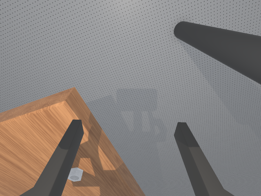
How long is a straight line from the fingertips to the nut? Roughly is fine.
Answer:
Looks like 0.12 m.
